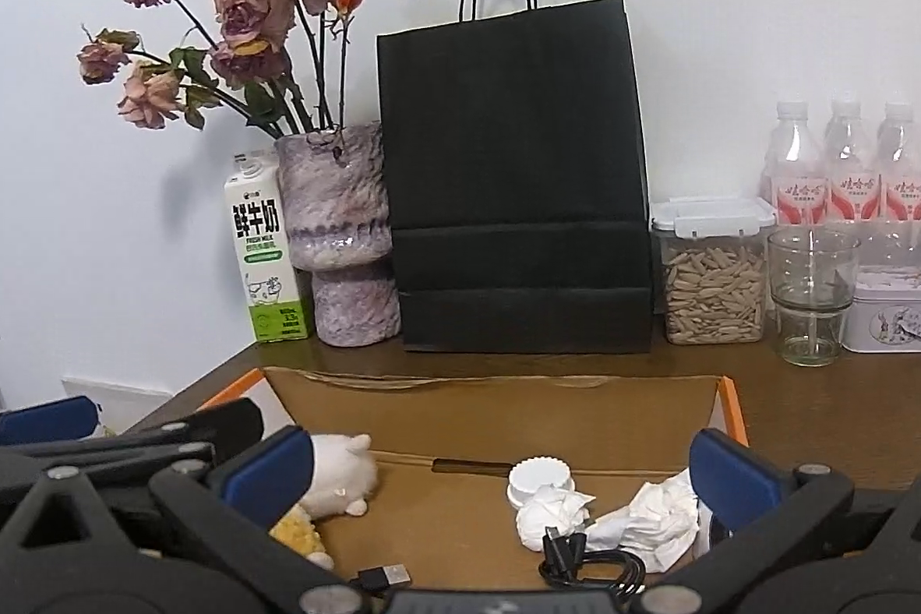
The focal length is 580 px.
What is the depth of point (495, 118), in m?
0.532
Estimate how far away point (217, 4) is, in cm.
44.8
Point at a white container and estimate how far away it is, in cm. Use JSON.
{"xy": [890, 299], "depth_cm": 45.3}
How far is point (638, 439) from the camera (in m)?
0.354
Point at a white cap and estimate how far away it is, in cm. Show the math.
Position in the image: (534, 472)
Edge pixels: (507, 489), (569, 468)
Span in pixels = √((569 - 507)² + (489 - 468)²) = 65 px
Real span ≈ 4.1 cm
Distance from the camera = focal length × real span / span in pixels = 580 × 4.1 / 65 = 36.6 cm
